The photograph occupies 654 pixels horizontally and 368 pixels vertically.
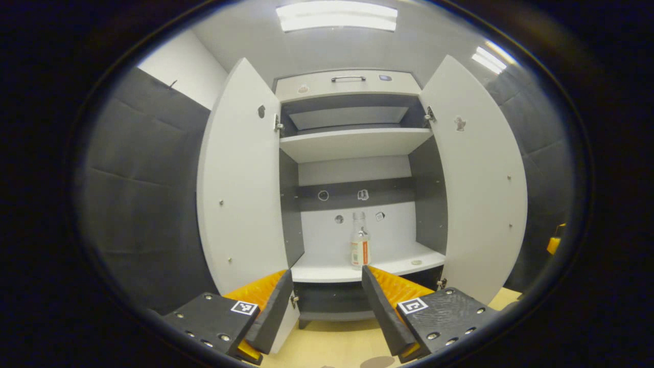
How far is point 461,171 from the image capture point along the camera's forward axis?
0.296 metres

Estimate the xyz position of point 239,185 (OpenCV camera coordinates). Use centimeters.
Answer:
(-15.3, 0.0, 25.9)

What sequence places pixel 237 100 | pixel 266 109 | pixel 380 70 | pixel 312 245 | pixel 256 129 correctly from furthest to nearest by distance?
pixel 312 245
pixel 380 70
pixel 266 109
pixel 256 129
pixel 237 100

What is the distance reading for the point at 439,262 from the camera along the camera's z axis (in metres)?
0.344

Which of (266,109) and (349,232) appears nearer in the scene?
(266,109)

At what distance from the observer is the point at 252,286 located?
0.341 ft

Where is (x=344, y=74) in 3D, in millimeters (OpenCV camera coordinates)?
(63, -461, 462)

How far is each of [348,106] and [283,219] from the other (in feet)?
1.604

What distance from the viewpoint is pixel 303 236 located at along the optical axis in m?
0.672

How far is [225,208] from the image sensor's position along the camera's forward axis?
0.698 feet

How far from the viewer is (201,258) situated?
68.7 cm

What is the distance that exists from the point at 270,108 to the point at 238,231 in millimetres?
368

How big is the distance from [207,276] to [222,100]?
1.108 metres

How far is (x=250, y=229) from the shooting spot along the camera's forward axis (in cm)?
27.2

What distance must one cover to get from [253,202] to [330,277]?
1.022 feet

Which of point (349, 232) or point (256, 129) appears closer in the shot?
point (256, 129)

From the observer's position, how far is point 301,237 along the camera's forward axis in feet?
2.124

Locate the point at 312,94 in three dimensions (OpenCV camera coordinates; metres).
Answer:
(-0.047, -0.337, 0.454)

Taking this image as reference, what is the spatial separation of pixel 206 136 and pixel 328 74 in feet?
1.682

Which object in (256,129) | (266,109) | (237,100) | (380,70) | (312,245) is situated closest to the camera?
(237,100)

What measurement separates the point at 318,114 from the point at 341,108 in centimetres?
9.8

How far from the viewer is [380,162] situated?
2.233 feet

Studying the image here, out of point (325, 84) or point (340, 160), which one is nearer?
point (325, 84)
